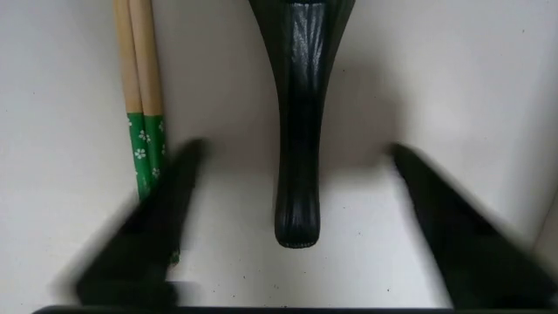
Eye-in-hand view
- the surface at (51, 110) / the surface at (368, 131) distance (centimetres): 17.0
- distance from camera to the surface at (389, 293) (centimetres): 19.0
- distance from the surface at (245, 259) to the surface at (374, 88) (centimetres): 12.9
- the surface at (156, 30) depth estimate (centimetres): 13.2
- the surface at (368, 131) depth from viewpoint (centimetres): 14.9
